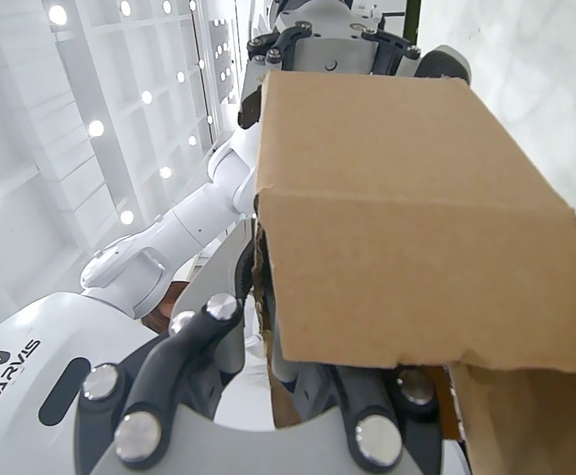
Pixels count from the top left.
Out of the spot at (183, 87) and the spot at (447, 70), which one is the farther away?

the spot at (183, 87)

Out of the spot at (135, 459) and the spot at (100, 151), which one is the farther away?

the spot at (100, 151)

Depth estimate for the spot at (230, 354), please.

8.4 cm

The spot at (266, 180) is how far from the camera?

7.6 cm

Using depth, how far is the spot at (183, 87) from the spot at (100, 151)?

243.4 cm

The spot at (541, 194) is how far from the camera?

7.6 cm

